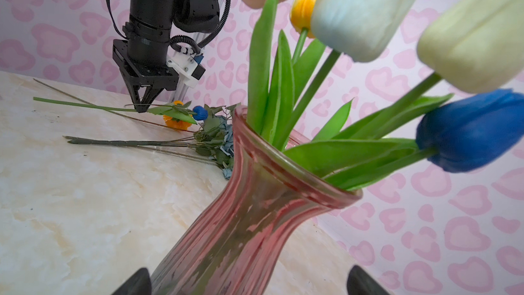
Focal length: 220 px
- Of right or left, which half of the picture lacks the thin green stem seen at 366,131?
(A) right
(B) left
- (B) left
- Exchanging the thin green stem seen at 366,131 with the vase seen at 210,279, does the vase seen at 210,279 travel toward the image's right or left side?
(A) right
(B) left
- (A) right
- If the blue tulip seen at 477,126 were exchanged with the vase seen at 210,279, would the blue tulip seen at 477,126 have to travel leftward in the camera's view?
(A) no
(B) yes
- (B) yes
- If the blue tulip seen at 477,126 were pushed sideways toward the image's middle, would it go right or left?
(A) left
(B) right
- (A) left
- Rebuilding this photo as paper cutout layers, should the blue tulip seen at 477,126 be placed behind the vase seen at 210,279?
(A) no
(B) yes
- (A) no
